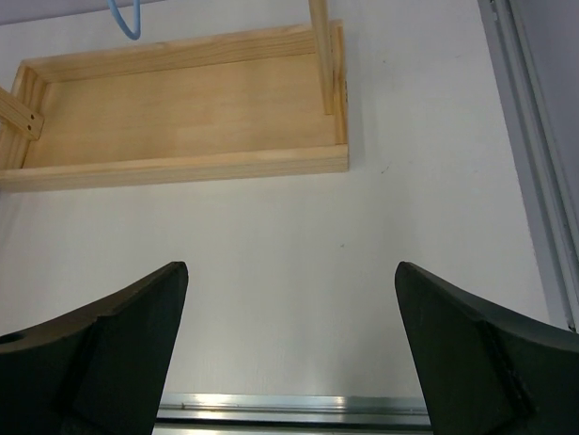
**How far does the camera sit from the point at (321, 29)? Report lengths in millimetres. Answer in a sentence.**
Seen from the camera, the point at (321, 29) lies at a depth of 415 millimetres.

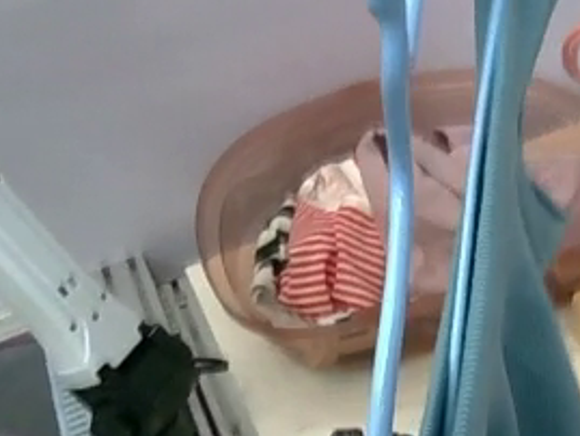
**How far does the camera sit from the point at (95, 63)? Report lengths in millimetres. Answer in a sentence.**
Seen from the camera, the point at (95, 63) lies at a depth of 862 millimetres.

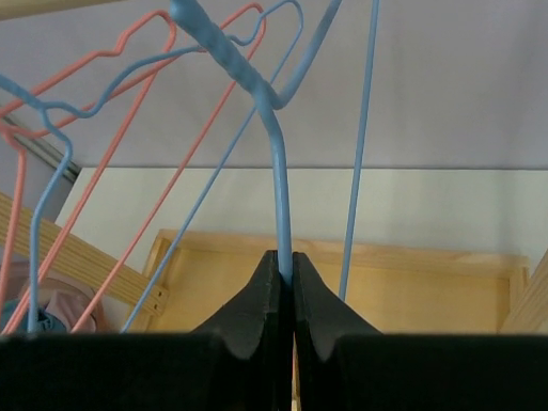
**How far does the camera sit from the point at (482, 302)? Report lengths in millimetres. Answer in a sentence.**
Seen from the camera, the point at (482, 302) lies at a depth of 554 millimetres.

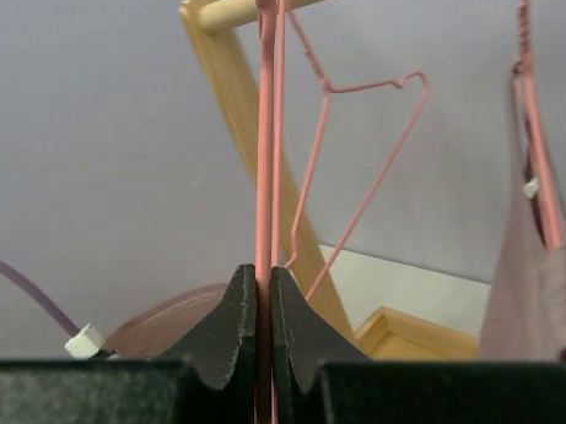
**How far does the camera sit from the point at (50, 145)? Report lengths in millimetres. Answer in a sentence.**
Seen from the camera, the point at (50, 145) lies at a depth of 753 millimetres.

